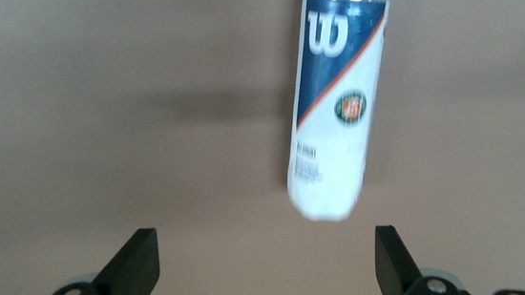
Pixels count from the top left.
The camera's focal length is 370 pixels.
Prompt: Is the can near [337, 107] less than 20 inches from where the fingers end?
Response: yep

